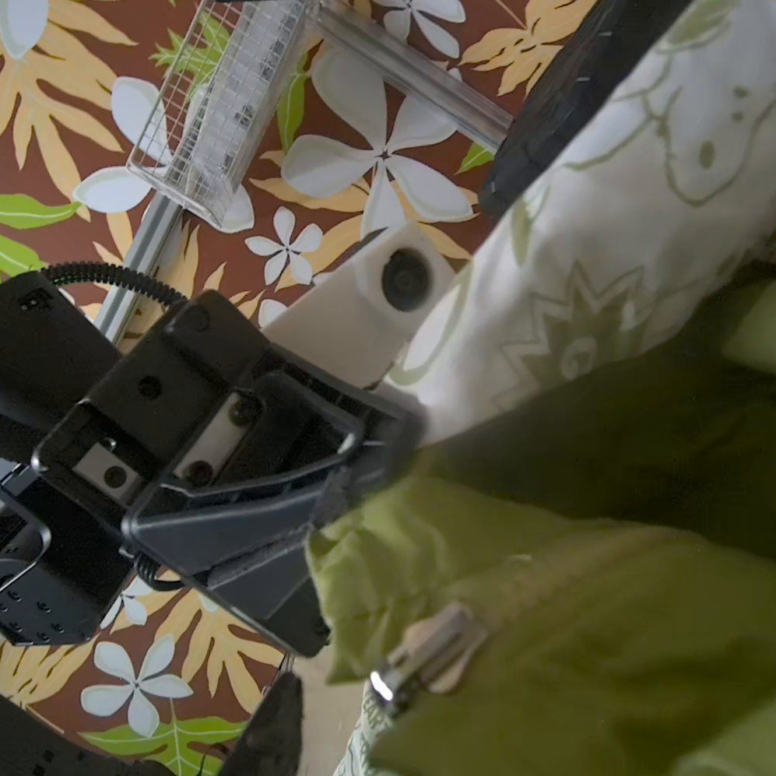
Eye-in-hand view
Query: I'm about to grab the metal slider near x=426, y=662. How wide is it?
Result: 1.0 centimetres.
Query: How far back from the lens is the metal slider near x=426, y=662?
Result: 8.0 centimetres.
